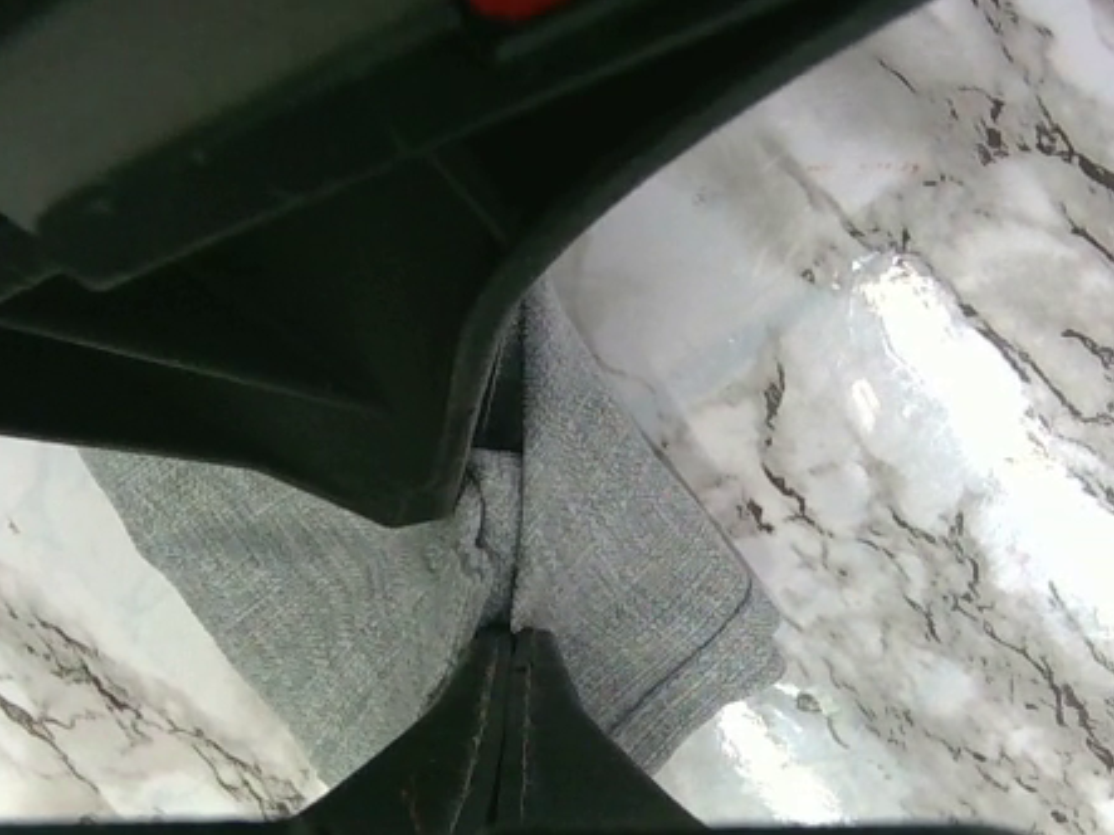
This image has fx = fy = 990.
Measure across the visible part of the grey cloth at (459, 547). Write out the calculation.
Physical size ~ 7.8 cm
Edge pixels: (259, 691), (633, 423)
Size in the image = sqrt((633 - 259)**2 + (691 - 423)**2) = 460 px
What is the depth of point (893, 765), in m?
0.183
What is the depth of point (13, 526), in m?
0.194
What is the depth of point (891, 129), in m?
0.150
